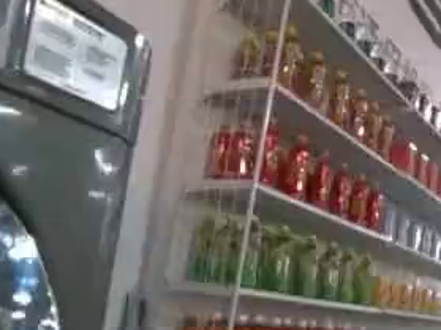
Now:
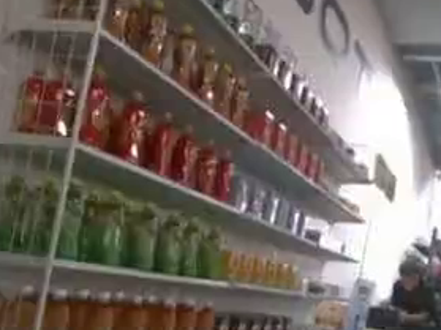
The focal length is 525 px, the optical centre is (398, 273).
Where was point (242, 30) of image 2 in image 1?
[387, 71]
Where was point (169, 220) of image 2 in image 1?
[328, 250]
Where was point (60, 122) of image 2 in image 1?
[242, 167]
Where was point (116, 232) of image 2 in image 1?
[285, 263]
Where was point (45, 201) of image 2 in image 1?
[230, 237]
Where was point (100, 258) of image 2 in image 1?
[273, 286]
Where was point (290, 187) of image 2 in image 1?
[432, 214]
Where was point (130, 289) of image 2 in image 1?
[297, 315]
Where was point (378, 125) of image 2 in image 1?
out of view
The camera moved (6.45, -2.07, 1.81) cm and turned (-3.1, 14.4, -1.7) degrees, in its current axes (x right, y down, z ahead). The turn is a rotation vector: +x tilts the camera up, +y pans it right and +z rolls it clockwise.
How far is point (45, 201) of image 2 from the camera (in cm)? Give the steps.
Match in image 1: (230, 237)
Lens distortion: too large to triangulate
Estimated depth ≈ 139.5 cm
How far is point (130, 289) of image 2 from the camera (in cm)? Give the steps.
Match in image 1: (297, 315)
Lens distortion: small
Without the rotation = (297, 315) rotated by (3.1, -14.4, 1.7) degrees = (150, 283)
Disparity in x = 150 − 130 = 20 px
Pixels from centre = 150 − 398 = -248 px
Depth = (focal length × move right − pixels from centre × move ahead) ÷ disparity = (525 × 6.45 − (-248) × 1.81) ÷ 20 = (3386.25 − (-448.88)) ÷ 20 = 3835.13 ÷ 20 = 191.8 cm
